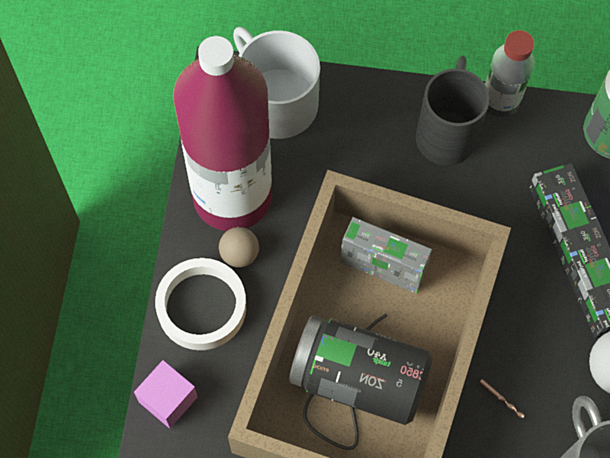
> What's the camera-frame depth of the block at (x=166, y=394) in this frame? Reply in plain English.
The block at (x=166, y=394) sits 1.20 m from the camera.
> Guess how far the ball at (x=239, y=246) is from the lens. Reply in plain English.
In this image, the depth of the ball at (x=239, y=246) is roughly 1.26 m.
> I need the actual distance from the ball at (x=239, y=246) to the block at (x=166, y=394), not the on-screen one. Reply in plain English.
The vector from the ball at (x=239, y=246) to the block at (x=166, y=394) has a length of 0.17 m.
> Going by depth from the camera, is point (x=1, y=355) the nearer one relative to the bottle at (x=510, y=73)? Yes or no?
no
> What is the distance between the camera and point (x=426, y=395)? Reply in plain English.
Point (x=426, y=395) lies at roughly 1.24 m from the camera.
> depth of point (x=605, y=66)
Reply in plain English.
The distance between the lens and point (x=605, y=66) is 2.14 m.
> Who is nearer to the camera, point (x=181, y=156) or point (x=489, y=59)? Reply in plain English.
Between point (x=181, y=156) and point (x=489, y=59), the one closer to the camera is point (x=181, y=156).
